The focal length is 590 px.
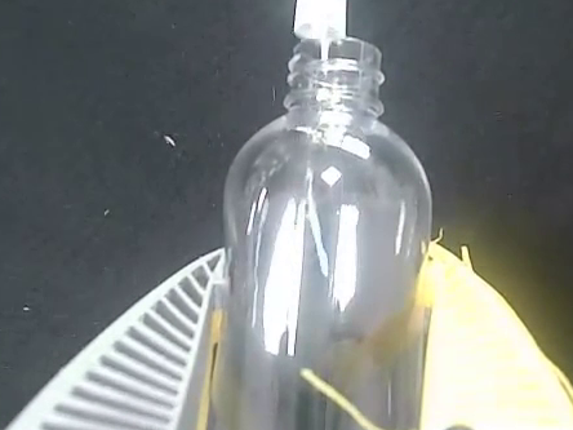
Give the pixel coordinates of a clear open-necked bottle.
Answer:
(321, 198)

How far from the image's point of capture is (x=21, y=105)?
26.4 centimetres

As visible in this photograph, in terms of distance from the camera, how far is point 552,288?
9.25 inches

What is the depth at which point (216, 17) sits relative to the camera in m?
0.26

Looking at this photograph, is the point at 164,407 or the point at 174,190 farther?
the point at 174,190

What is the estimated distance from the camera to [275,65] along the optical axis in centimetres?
25.3

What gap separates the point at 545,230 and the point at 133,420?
0.650 ft

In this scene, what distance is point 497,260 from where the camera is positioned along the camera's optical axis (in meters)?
0.24

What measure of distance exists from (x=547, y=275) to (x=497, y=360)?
159 millimetres

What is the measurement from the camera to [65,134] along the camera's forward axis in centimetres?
26.1

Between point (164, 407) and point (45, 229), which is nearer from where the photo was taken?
point (164, 407)

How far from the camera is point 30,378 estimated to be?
0.26m

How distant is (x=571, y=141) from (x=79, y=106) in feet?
0.69

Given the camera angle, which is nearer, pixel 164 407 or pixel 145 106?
pixel 164 407

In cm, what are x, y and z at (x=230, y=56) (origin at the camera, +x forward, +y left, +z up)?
(25.5, 2.5, 7.0)

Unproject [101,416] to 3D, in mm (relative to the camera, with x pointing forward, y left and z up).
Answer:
(87, 26, -28)

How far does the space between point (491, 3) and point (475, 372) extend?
0.20m

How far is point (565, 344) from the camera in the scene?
23.3 centimetres
